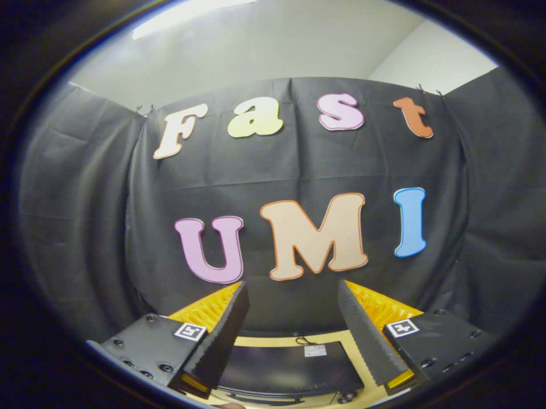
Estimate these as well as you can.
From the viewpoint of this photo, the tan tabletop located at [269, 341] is 56.7cm away.
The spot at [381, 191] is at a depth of 63.2cm.
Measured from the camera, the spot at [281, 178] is 68.2cm away.
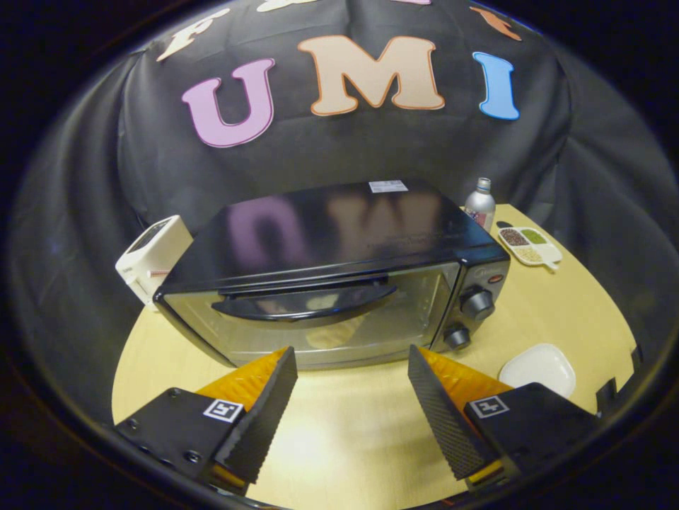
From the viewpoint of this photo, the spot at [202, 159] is 56.0cm away.
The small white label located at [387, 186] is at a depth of 30.3cm.
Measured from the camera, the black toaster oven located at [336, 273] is 17.1cm away.
